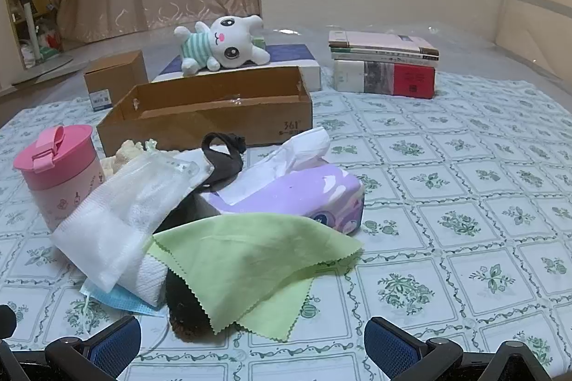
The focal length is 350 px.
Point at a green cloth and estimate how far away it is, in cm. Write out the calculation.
Location: (254, 259)
Edge pixels: (244, 329), (258, 212)
Size in the image = √((258 − 244)² + (329 − 212)²) = 118 px
Actual size ≈ 9.7 cm
Depth = focal length × actual size / size in the image = 350 × 9.7 / 118 = 28.8 cm
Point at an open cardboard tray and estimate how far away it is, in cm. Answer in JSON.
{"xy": [208, 111], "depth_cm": 47.3}
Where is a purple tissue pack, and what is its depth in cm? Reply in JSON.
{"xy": [300, 195], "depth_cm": 29.5}
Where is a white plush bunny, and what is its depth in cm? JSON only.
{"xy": [226, 42], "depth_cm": 61.9}
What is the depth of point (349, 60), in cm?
63.2
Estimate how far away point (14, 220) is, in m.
0.433
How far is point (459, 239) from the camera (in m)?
0.327
